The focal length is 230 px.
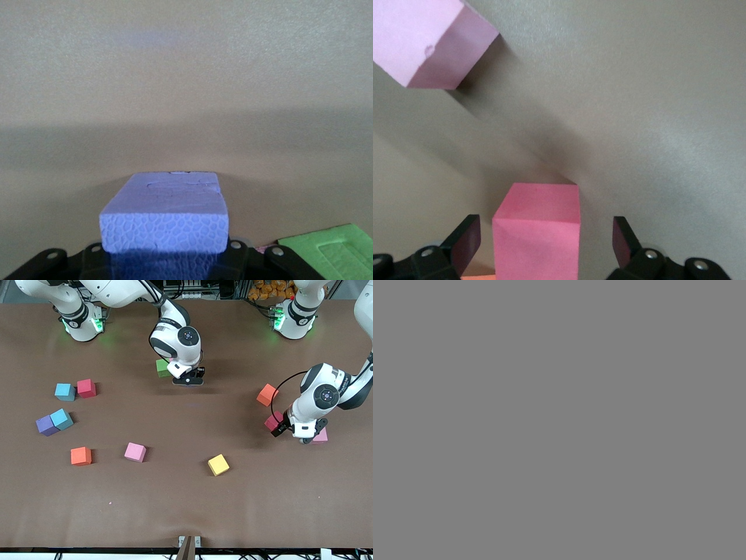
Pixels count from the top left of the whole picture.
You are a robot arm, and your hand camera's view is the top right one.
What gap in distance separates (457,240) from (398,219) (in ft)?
0.514

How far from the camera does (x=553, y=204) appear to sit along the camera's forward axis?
0.558ft

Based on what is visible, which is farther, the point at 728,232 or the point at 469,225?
the point at 728,232

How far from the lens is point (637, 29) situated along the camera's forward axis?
0.570ft

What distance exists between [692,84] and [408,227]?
297 millimetres

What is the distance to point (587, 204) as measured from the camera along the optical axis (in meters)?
0.209

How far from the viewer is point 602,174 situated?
0.202 meters

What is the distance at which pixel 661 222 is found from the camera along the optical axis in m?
0.209

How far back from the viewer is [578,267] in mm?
227

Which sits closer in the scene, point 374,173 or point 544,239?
point 544,239

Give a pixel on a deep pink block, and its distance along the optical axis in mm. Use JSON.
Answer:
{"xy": [539, 227], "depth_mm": 150}

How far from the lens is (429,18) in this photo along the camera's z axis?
0.127 meters

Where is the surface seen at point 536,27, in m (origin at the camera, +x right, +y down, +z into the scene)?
(-0.019, -0.091, 0.178)

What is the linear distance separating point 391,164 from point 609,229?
21.7 centimetres

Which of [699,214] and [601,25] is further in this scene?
[699,214]

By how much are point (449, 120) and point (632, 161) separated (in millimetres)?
166

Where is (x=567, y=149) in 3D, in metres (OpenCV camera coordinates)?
(0.005, 0.006, 0.199)

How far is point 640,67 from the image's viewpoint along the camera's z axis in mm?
180
